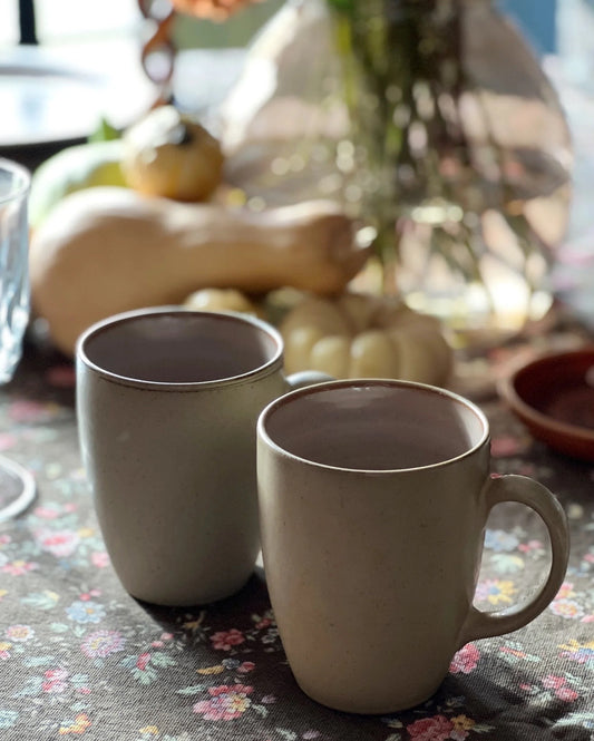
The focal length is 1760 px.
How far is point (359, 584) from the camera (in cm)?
67.9
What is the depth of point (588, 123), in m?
1.12
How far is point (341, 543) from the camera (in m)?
0.67
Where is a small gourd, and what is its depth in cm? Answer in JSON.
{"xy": [364, 339], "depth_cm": 94.7}
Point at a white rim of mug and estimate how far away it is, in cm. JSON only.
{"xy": [359, 384], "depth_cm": 73.5}
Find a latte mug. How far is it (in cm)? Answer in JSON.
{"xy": [382, 536], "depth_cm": 67.2}
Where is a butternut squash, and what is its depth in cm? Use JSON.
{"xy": [177, 254], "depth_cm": 101.2}
